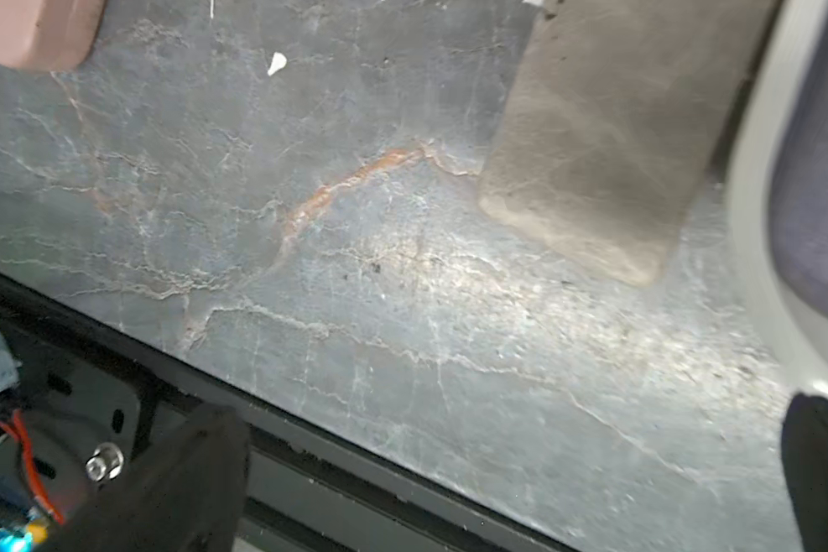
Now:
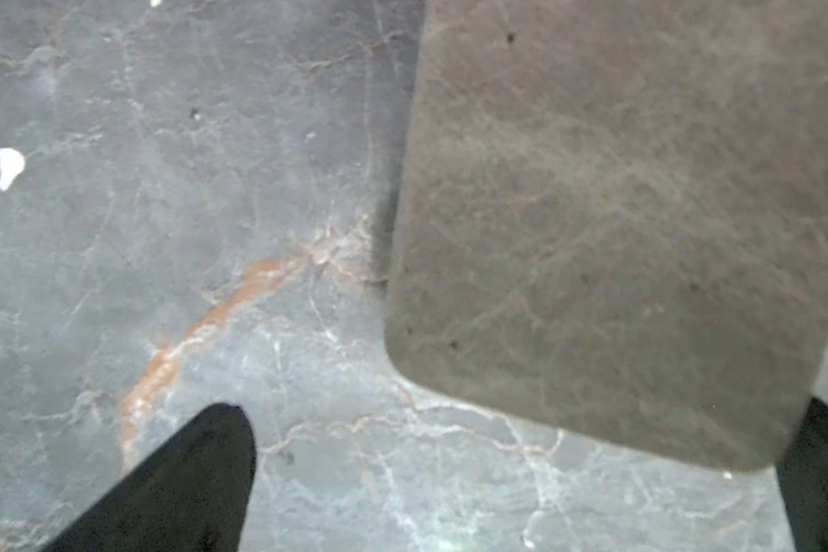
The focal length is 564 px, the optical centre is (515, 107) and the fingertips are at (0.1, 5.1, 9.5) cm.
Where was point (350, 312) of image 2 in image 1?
[436, 188]
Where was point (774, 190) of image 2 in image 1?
[664, 145]
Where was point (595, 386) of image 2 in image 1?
[572, 226]
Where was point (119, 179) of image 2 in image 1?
[334, 84]
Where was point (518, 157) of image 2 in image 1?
[557, 110]
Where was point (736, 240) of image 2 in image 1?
[645, 165]
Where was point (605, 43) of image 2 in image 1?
[602, 68]
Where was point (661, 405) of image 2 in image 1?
[600, 240]
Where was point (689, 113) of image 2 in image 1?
[632, 105]
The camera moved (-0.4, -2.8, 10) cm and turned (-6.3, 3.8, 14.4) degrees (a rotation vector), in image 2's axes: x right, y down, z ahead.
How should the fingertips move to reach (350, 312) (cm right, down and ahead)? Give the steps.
Same point in image 1: (436, 188)
Lens distortion: small
Corrected for the turn = (436, 188) rotated by (6.3, -3.8, -14.4) degrees = (414, 148)
Shift in y = 148 − 312 = -164 px
Pixels from centre = 148 − 107 = 41 px
Depth = (focal length × move down − pixels from centre × move ahead) / shift = (564 × (-2.8) − 41 × 10) / (-164) = (-1579.2 − 410) / (-164) = -1989.2 / (-164) = 12.1 cm
Right of the camera ≈ -3.5 cm
Down from the camera ≈ 4.1 cm
Offset = (right, down, depth) − fingertips = (-3.5, 4.1, 12.1) − (0.1, 5.1, 9.5) = (-3.6, -1.0, 2.6) cm
Between the fingers? no
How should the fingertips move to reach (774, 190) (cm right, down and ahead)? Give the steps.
Same point in image 1: (664, 145)
Lens distortion: small
Corrected for the turn = (664, 145) rotated by (6.3, -3.8, -14.4) degrees = (622, 50)
Shift in x = 622 − 774 = -152 px
Pixels from centre = 622 − 515 = 107 px
Depth = (focal length × move right − pixels from centre × move ahead) / shift = (564 × (-0.4) − 107 × 10) / (-152) = (-225.6 − 1070) / (-152) = -1295.6 / (-152) = 8.5 cm
Right of the camera = (x − centre x) × depth / focal length = (774 − 515) × 8.5 / 564 = 3.9 cm
Down from the camera = (y − centre y) × depth / focal length = (190 − 107) × 8.5 / 564 = 1.3 cm
Offset = (right, down, depth) − fingertips = (3.9, 1.3, 8.5) − (0.1, 5.1, 9.5) = (3.8, -3.8, -1.0) cm
Between the fingers? no
